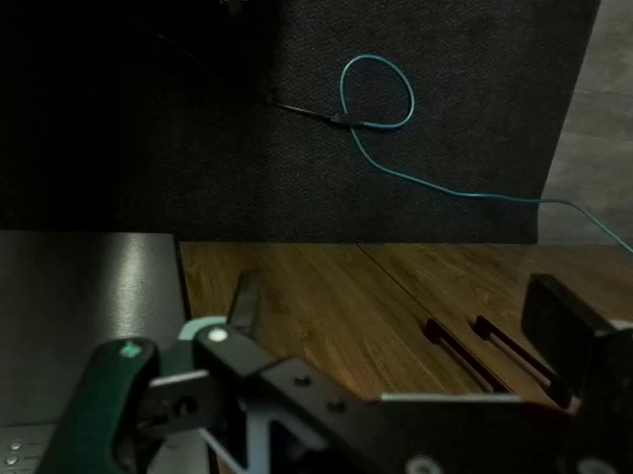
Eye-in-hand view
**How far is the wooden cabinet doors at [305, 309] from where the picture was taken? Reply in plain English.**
About 900 millimetres.

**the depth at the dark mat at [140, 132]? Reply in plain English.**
Approximately 1065 millimetres.

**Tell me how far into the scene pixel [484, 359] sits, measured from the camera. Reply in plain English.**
Close to 817 millimetres.

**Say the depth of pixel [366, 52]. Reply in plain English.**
It's roughly 1193 millimetres from the lens.

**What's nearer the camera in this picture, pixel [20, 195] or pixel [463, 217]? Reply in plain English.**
Pixel [20, 195] is nearer the lens.

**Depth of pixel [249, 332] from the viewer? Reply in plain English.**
Roughly 125 millimetres from the viewpoint.

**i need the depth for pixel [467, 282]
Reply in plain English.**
Roughly 1143 millimetres from the viewpoint.

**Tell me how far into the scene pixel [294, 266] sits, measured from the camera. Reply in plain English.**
Approximately 1093 millimetres.

